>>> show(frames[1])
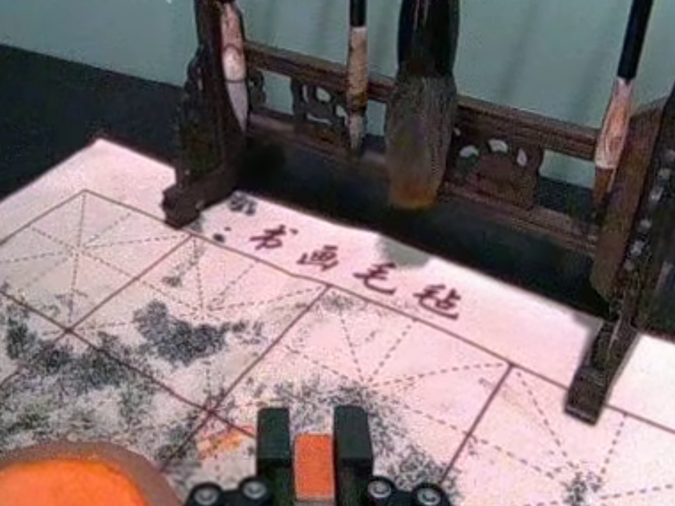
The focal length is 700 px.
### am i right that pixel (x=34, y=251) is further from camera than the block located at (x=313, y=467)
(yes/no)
yes

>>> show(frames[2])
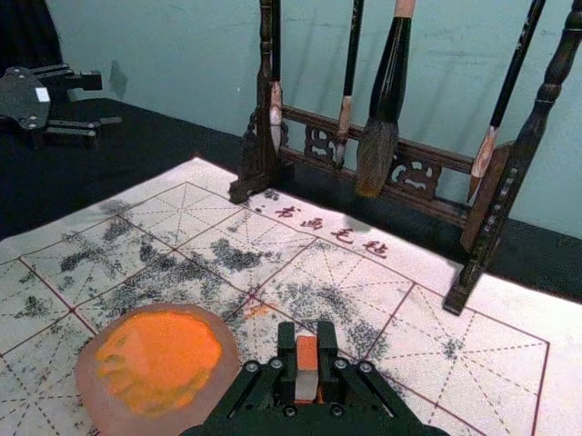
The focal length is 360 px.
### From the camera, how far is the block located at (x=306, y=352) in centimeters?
The camera sees the block located at (x=306, y=352) at a depth of 15.4 centimetres.

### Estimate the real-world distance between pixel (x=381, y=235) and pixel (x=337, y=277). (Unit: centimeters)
A straight line from pixel (x=381, y=235) to pixel (x=337, y=277) would be 7.9 centimetres long.

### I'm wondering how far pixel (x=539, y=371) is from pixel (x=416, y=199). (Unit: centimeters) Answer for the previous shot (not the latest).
Pixel (x=416, y=199) and pixel (x=539, y=371) sit about 9.6 centimetres from each other.

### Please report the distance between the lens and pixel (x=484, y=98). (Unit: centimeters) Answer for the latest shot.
Pixel (x=484, y=98) has a depth from the camera of 36.4 centimetres.

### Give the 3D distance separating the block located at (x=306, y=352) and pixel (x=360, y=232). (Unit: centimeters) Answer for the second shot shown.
The distance separating the block located at (x=306, y=352) and pixel (x=360, y=232) is roughly 22.4 centimetres.

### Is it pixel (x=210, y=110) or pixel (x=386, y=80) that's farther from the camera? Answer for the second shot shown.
Between pixel (x=210, y=110) and pixel (x=386, y=80), the one lying at greater depth is pixel (x=210, y=110).

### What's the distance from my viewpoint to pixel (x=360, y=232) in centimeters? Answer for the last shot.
Pixel (x=360, y=232) sits 36.4 centimetres from the camera.

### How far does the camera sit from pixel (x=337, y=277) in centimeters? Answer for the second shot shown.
Pixel (x=337, y=277) has a depth from the camera of 31.1 centimetres.

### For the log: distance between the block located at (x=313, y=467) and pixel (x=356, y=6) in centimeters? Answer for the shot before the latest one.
Between the block located at (x=313, y=467) and pixel (x=356, y=6), the distance is 22.1 centimetres.

